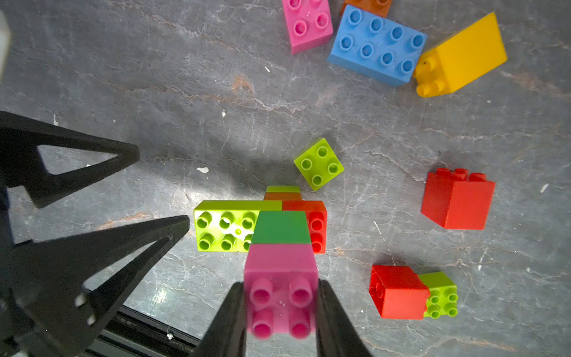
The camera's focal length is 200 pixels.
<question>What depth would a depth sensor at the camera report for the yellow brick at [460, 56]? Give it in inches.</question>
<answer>~5.4 inches</answer>
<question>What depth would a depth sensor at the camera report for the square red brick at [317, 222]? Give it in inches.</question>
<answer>~5.7 inches</answer>
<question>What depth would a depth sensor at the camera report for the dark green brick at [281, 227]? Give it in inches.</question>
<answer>~4.6 inches</answer>
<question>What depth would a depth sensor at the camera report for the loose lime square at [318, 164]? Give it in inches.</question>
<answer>~6.6 inches</answer>
